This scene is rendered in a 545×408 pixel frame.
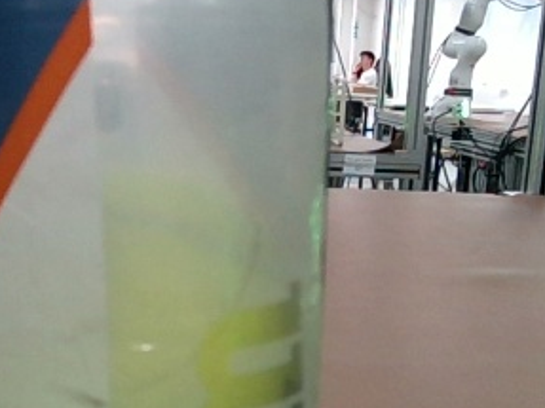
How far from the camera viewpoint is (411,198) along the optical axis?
4.010 feet

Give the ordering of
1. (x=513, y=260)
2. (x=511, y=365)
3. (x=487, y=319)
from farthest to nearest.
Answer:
(x=513, y=260) → (x=487, y=319) → (x=511, y=365)

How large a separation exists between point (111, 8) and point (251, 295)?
41mm

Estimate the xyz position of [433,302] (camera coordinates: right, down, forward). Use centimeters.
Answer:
(13.6, 8.4, 65.7)

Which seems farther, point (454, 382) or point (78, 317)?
point (454, 382)

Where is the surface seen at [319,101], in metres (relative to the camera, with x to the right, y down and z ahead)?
(0.006, -0.014, 0.104)

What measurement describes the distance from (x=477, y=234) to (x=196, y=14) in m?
0.911

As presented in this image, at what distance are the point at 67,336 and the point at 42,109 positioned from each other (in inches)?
1.16

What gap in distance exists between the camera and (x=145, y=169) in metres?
0.089

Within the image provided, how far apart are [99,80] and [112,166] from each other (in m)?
0.010

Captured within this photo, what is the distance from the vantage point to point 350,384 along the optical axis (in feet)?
1.546

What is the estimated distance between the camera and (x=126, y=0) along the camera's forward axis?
85mm

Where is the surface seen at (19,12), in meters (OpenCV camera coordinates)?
(-0.030, -0.023, 0.084)

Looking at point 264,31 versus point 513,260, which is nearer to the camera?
point 264,31

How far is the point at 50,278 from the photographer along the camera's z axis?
0.091 metres

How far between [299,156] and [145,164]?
23mm

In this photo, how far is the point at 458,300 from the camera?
67.0cm

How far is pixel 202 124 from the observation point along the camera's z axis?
0.297 feet

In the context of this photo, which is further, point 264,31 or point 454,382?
point 454,382

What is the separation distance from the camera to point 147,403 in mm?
96

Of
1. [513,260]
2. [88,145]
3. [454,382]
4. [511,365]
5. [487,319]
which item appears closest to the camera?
[88,145]

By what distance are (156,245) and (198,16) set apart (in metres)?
0.029

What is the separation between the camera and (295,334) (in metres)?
0.107
